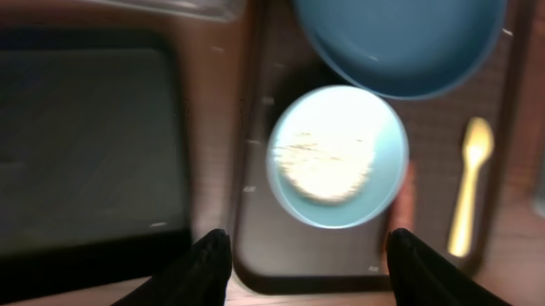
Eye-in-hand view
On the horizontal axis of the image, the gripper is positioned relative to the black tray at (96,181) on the right.
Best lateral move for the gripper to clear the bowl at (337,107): left.
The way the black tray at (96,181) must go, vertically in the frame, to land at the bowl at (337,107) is up.
